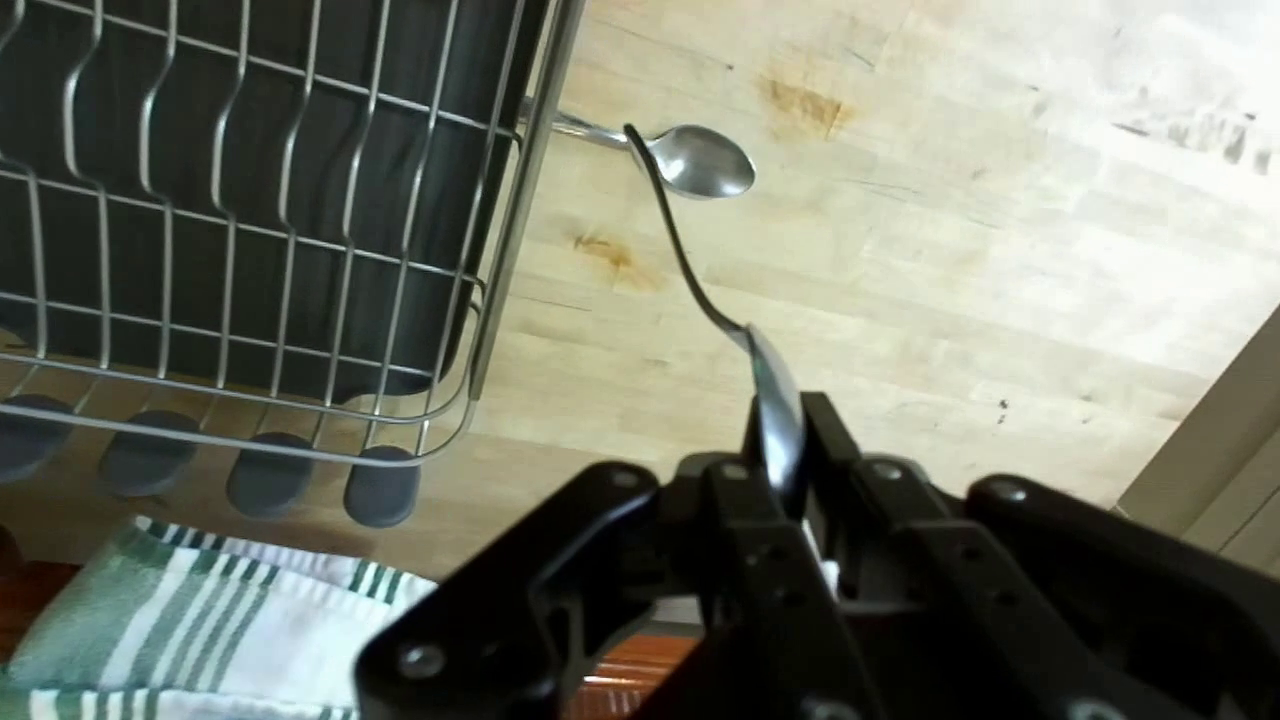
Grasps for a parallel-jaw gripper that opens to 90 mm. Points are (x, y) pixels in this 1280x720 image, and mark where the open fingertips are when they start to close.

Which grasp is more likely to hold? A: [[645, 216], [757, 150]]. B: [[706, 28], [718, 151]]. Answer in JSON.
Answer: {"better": "A", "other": "finger_hits_object"}

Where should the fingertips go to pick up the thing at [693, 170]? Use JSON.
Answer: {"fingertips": [[644, 220], [756, 143]]}

